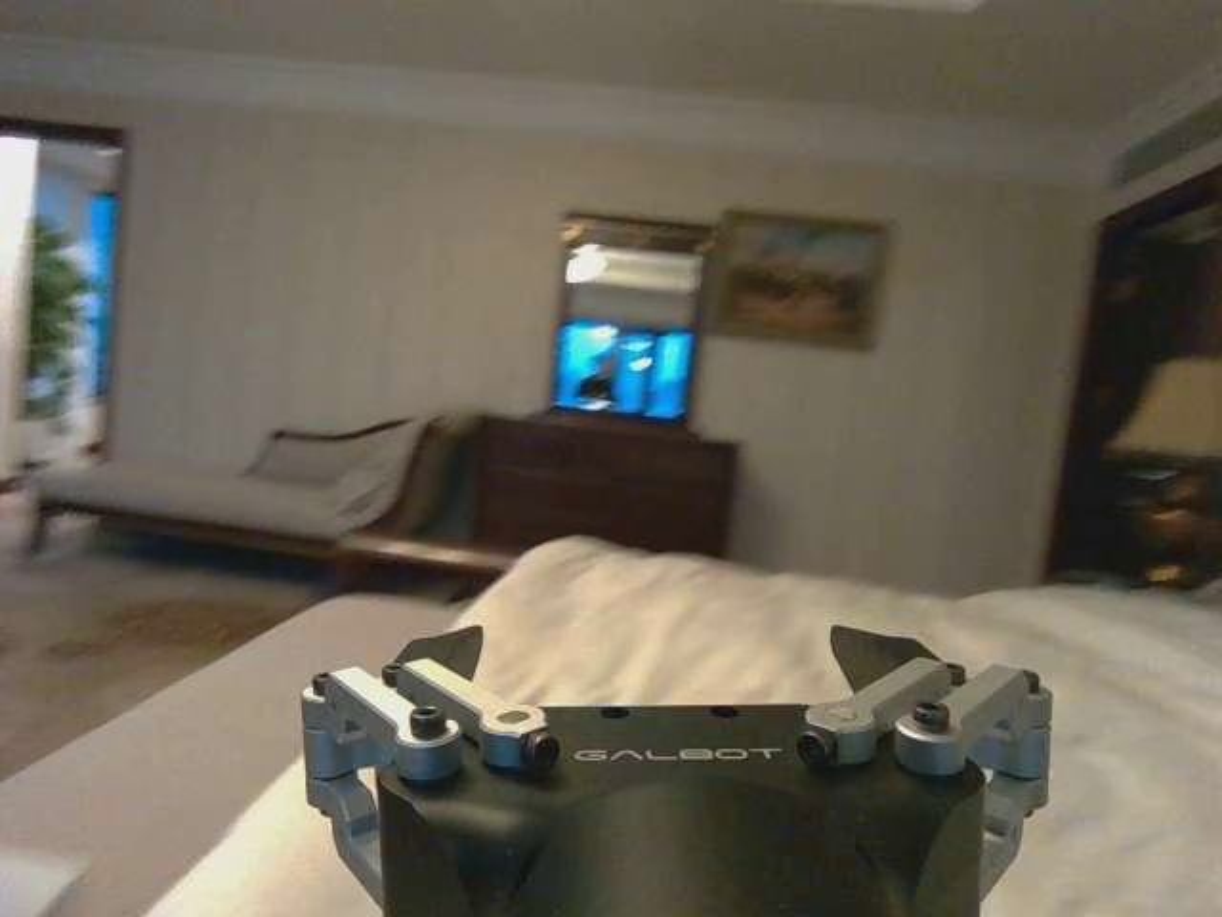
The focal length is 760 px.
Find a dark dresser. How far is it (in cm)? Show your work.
Location: (634, 486)
Edge pixels: (478, 479), (734, 489)
Size in the image = sqrt((734 - 478)^2 + (489 - 479)^2) = 256 px
True size ≈ 112.2 cm
Depth = focal length * true size / size in the image = 760 * 112.2 / 256 = 333.1 cm
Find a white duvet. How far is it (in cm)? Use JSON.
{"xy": [592, 625], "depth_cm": 120.7}
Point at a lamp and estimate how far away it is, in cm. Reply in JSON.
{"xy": [1177, 419], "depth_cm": 230.8}
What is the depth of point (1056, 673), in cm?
118.7
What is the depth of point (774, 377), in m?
3.719
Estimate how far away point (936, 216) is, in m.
3.616
